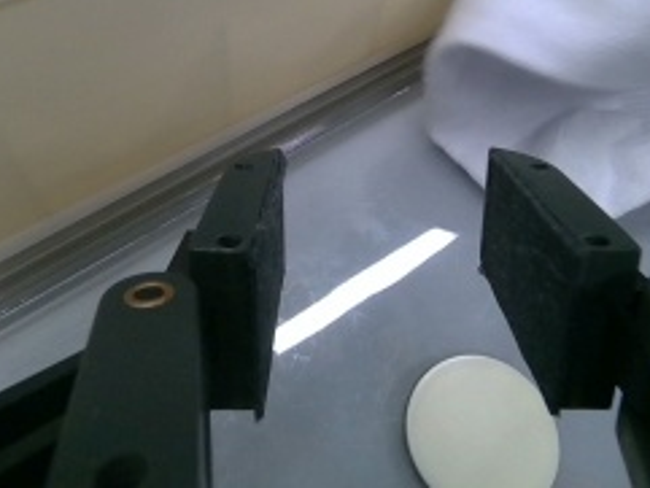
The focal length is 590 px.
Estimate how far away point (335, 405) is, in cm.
14.0
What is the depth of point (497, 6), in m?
0.16
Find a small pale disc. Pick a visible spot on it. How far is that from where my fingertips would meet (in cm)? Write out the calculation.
Where the fingertips would meet: pixel (374, 203), depth ≈ 11.4 cm
Small pale disc: pixel (484, 430), depth ≈ 13.5 cm
Forward = object depth − fingertip depth = 13.5 − 11.4 = 2.1 cm
Right of the fingertips ≈ 2.7 cm
Down from the fingertips ≈ 5.4 cm
Distance = √(forward² + right² + down²) = √(2.1² + 2.7² + 5.4²) = 6.4 cm
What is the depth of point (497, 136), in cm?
17.7
